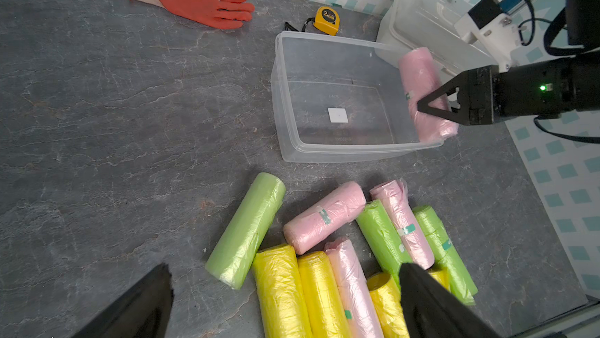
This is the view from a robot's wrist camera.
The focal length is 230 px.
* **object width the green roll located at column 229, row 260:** 48 millimetres.
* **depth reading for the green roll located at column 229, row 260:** 284 millimetres.
